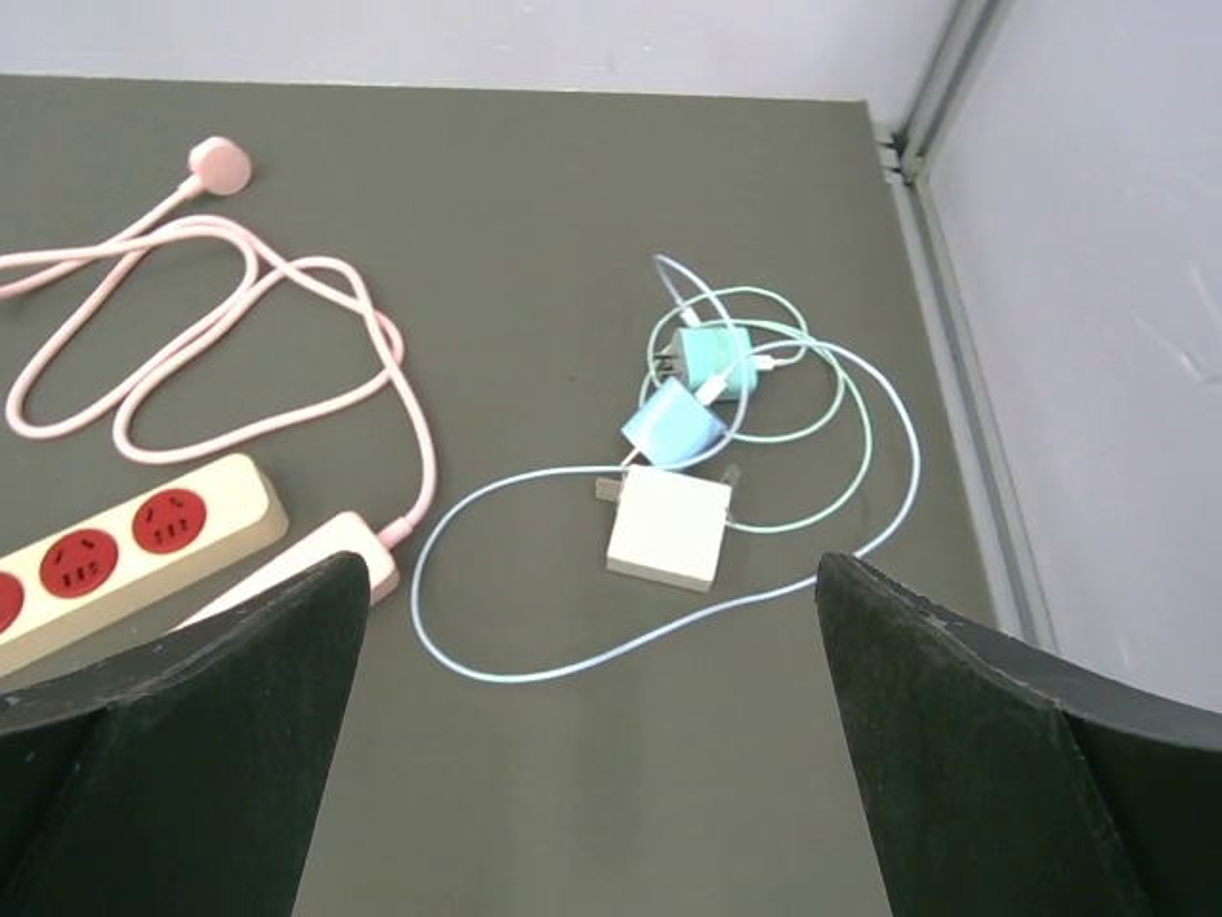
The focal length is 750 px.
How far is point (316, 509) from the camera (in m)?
0.419
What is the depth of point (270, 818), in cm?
10.5
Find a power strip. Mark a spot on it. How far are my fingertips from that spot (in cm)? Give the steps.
Where the fingertips would meet: at (591, 566), depth ≈ 14.9 cm
Power strip: at (79, 581), depth ≈ 36.5 cm
Forward = object depth - fingertip depth = 36.5 - 14.9 = 21.6 cm
Right of the fingertips ≈ -25.9 cm
Down from the fingertips ≈ 3.7 cm
Distance = sqrt(forward^2 + right^2 + down^2) = sqrt(21.6^2 + (-25.9)^2 + 3.7^2) = 33.9 cm
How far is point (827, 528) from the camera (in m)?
0.424
